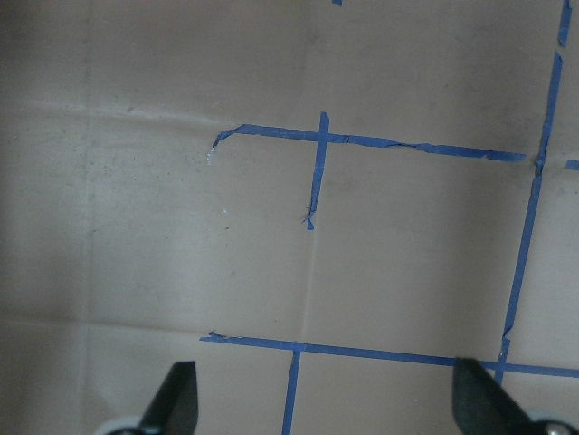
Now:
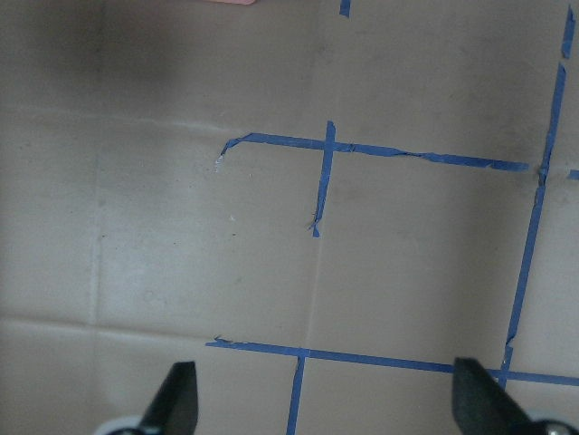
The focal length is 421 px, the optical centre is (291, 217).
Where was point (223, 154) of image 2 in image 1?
[215, 146]
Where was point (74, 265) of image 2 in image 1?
[65, 260]
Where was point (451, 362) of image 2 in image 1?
[448, 356]
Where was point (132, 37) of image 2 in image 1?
[121, 27]
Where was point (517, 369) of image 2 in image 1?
[515, 361]
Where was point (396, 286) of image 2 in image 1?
[392, 279]
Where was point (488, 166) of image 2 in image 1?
[484, 156]
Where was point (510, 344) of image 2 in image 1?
[507, 336]
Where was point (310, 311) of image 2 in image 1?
[305, 305]
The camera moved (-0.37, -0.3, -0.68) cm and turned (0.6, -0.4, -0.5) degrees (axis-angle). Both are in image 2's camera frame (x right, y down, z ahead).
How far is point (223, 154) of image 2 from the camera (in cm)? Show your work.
Same point in image 1: (215, 146)
Lens distortion: small
Without the rotation = (215, 146) rotated by (-0.6, 0.4, 0.5) degrees = (219, 150)
Disparity in x = 219 − 223 = -4 px, too small to triangulate
Estimated depth ≈ 46.4 cm
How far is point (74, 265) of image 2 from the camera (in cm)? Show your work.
Same point in image 1: (65, 260)
Lens distortion: small
Without the rotation = (65, 260) rotated by (-0.6, 0.4, 0.5) degrees = (68, 262)
Disparity in x = 68 − 74 = -6 px, too small to triangulate
Estimated depth ≈ 48.3 cm
